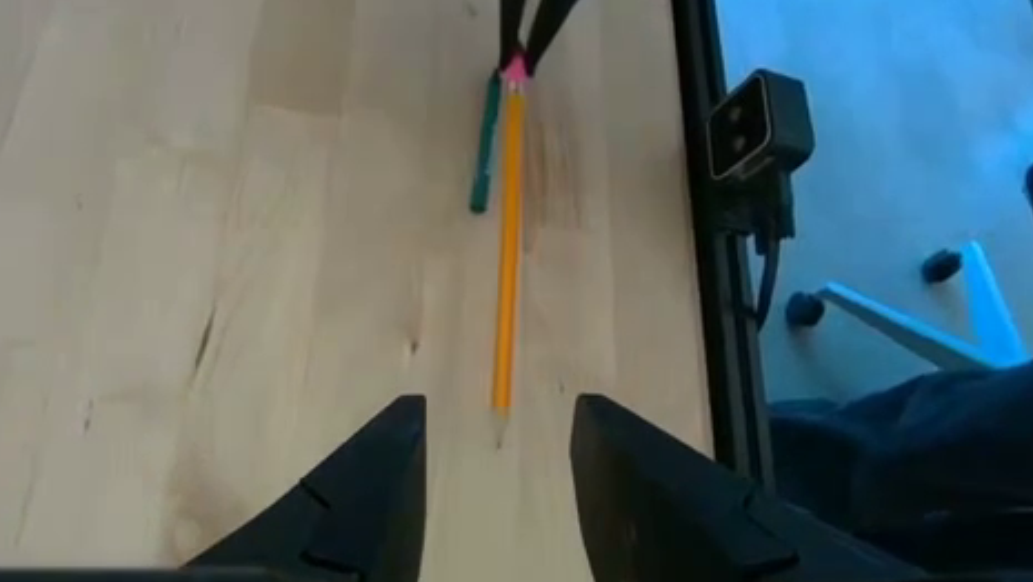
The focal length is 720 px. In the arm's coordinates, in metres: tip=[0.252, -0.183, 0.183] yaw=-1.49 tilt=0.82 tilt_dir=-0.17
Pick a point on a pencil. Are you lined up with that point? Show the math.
Pencil: at (512, 161)
Where the gripper would land if it went straight down: (331, 568)
Gap right in the image: about 0.076 m
Gap up in the image: about 0.196 m
Image right, in the arm's axes = (cos(yaw), sin(yaw)) = (cos(-1.49), sin(-1.49)) = (0.081, -0.997)
Image up, in the arm's axes = (-sin(yaw), cos(yaw)) = (0.997, 0.081)
Move = gap right * image right + gap up * image up = 0.076 * (0.081, -0.997) + 0.196 * (0.997, 0.081) = (0.202, -0.060) m
Target = tip + move = (0.252, -0.183) + (0.202, -0.060) = (0.454, -0.243) m
Distance to move = sqrt(0.202^2 + (-0.060)^2) = 0.211 m
Lined up (within 0.02 m)? 0.211 >= 0.02, so no
